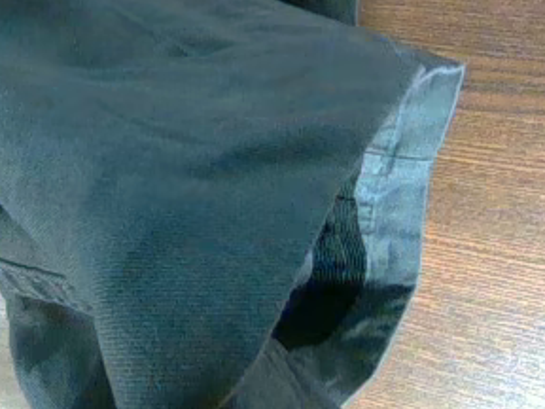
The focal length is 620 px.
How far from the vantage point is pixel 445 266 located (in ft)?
1.140

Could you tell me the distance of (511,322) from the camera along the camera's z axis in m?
0.344

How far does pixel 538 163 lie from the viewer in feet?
1.104

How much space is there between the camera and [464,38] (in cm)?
33.8

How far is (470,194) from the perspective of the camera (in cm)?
34.3

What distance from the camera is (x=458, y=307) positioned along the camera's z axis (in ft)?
1.142

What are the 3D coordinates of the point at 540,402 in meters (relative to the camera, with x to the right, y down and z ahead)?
(0.129, 0.097, 0.345)

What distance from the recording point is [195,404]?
0.239 feet

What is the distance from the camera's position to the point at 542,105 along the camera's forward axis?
0.335 meters

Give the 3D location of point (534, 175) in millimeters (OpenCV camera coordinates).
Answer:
(127, -16, 337)

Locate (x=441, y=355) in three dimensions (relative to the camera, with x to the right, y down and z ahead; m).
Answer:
(0.085, 0.078, 0.351)

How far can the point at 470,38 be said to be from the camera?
13.29 inches

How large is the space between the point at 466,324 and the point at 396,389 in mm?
51
